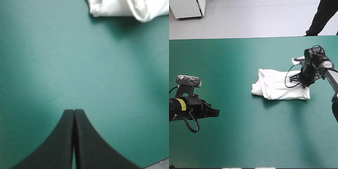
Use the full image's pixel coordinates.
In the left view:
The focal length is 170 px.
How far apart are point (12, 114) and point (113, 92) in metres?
0.198

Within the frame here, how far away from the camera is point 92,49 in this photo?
0.360 m

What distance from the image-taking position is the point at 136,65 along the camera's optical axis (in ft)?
1.241

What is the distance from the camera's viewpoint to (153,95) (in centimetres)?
37.8

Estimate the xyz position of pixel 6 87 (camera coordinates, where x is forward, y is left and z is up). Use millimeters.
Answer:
(318, 144, -6)

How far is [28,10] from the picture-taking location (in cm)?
33.4

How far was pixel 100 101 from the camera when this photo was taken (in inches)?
13.88

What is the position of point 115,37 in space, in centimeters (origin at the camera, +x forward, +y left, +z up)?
(37.5, -6.6, 10.0)

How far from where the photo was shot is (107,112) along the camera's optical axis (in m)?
0.353

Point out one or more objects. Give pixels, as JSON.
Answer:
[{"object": "T-shirt", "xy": [138, 8]}]

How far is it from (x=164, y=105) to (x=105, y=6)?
24.1cm

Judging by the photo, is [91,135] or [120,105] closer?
[91,135]

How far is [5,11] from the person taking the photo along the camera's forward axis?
1.071ft

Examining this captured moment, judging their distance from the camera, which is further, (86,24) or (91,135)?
(86,24)

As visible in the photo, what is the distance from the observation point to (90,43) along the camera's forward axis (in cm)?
36.0

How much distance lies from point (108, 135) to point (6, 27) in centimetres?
28.8

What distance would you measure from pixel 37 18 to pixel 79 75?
140 mm
